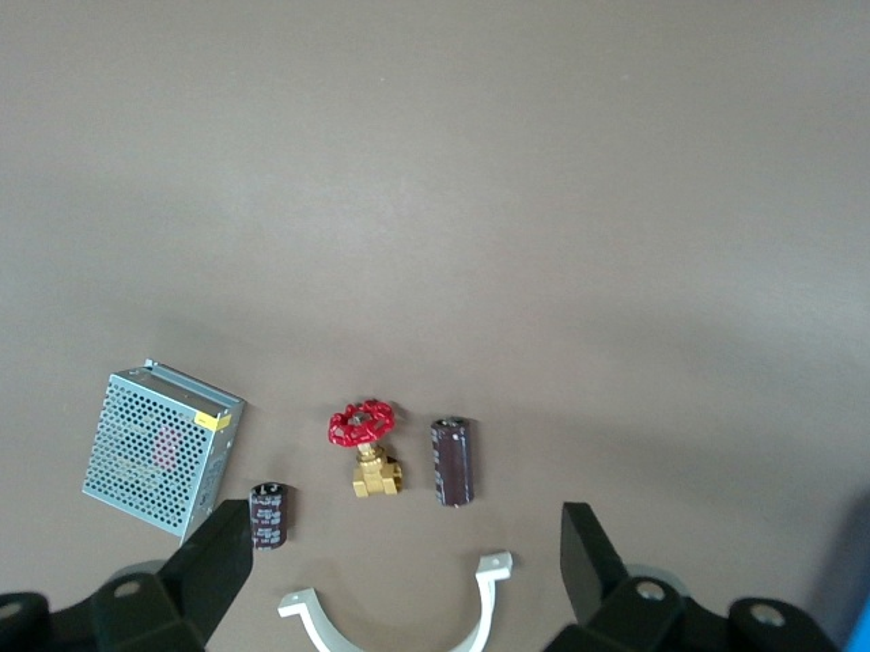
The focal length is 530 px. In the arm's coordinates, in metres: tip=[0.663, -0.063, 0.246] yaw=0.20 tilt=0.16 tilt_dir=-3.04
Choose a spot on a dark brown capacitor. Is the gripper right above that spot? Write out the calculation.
Dark brown capacitor: at (451, 444)
Where the gripper would land: (476, 387)
Error right in the image ≈ -0.016 m
Error up in the image ≈ -0.039 m
Image right, in the arm's axes = (cos(yaw), sin(yaw)) = (cos(0.20), sin(0.20)) = (0.980, 0.199)
Image up, in the arm's axes = (-sin(yaw), cos(yaw)) = (-0.199, 0.980)
Move = error right * image right + error up * image up = -0.016 * (0.980, 0.199) + (-0.039) * (-0.199, 0.980) = (-0.008, -0.041) m
Goal = tip + move = (0.663, -0.063) + (-0.008, -0.041) = (0.655, -0.104) m
Distance to move = sqrt((-0.008)^2 + (-0.041)^2) = 0.042 m
Lined up (within 0.02 m)? 0.042 >= 0.02, so no
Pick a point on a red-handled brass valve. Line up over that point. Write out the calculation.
Red-handled brass valve: at (363, 421)
Where the gripper would land: (476, 387)
Error right in the image ≈ -0.080 m
Error up in the image ≈ -0.019 m
Image right, in the arm's axes = (cos(yaw), sin(yaw)) = (cos(0.20), sin(0.20)) = (0.980, 0.199)
Image up, in the arm's axes = (-sin(yaw), cos(yaw)) = (-0.199, 0.980)
Move = error right * image right + error up * image up = -0.080 * (0.980, 0.199) + (-0.019) * (-0.199, 0.980) = (-0.075, -0.035) m
Goal = tip + move = (0.663, -0.063) + (-0.075, -0.035) = (0.588, -0.098) m
Distance to move = sqrt((-0.075)^2 + (-0.035)^2) = 0.083 m
Lined up before moving (within 0.02 m)? 0.083 >= 0.02, so no
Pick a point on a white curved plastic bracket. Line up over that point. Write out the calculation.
White curved plastic bracket: at (494, 569)
Where the gripper would land: (476, 387)
Error right in the image ≈ 0.013 m
Error up in the image ≈ -0.136 m
Image right, in the arm's axes = (cos(yaw), sin(yaw)) = (cos(0.20), sin(0.20)) = (0.980, 0.199)
Image up, in the arm's axes = (-sin(yaw), cos(yaw)) = (-0.199, 0.980)
Move = error right * image right + error up * image up = 0.013 * (0.980, 0.199) + (-0.136) * (-0.199, 0.980) = (0.040, -0.131) m
Goal = tip + move = (0.663, -0.063) + (0.040, -0.131) = (0.703, -0.194) m
Distance to move = sqrt(0.040^2 + (-0.131)^2) = 0.137 m
Lined up before moving (within 0.02 m)? 0.137 >= 0.02, so no
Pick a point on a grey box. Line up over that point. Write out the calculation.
Grey box: at (167, 427)
Where the gripper would land: (476, 387)
Error right in the image ≈ -0.243 m
Error up in the image ≈ -0.028 m
Image right, in the arm's axes = (cos(yaw), sin(yaw)) = (cos(0.20), sin(0.20)) = (0.980, 0.199)
Image up, in the arm's axes = (-sin(yaw), cos(yaw)) = (-0.199, 0.980)
Move = error right * image right + error up * image up = -0.243 * (0.980, 0.199) + (-0.028) * (-0.199, 0.980) = (-0.233, -0.076) m
Goal = tip + move = (0.663, -0.063) + (-0.233, -0.076) = (0.430, -0.139) m
Distance to move = sqrt((-0.233)^2 + (-0.076)^2) = 0.245 m
Lined up before moving (within 0.02 m)? 0.245 >= 0.02, so no
